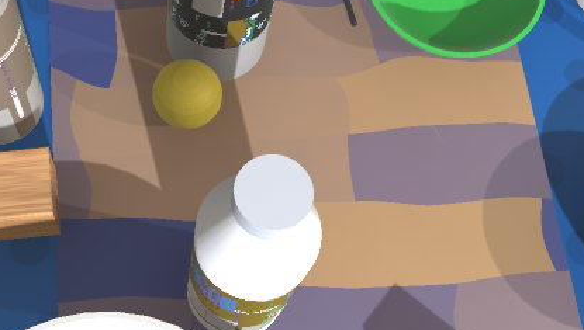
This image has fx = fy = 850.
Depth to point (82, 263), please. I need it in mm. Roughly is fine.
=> 457 mm
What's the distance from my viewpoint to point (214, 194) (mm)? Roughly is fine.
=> 355 mm
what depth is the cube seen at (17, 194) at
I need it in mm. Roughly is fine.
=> 427 mm
